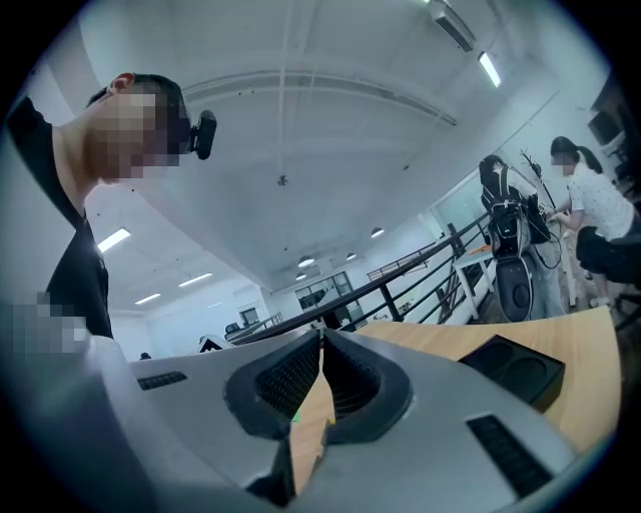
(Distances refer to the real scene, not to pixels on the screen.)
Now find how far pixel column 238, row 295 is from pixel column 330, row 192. 4.9 meters
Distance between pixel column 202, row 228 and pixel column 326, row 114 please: 2.5 meters
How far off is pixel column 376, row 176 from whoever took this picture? 4.2 meters
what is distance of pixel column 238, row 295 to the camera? 5.3 meters
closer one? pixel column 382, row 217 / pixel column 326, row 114 Pixel column 326, row 114
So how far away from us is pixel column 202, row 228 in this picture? 1.4 meters
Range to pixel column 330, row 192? 4.1 meters
